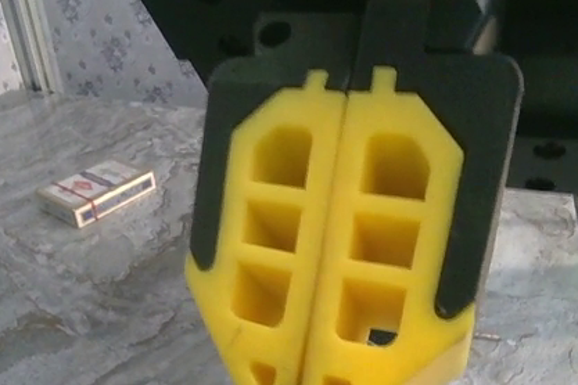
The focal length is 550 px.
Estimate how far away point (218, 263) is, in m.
0.097
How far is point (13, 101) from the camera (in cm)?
71.3
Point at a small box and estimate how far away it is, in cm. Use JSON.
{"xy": [90, 194], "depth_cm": 46.7}
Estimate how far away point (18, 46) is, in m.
0.782
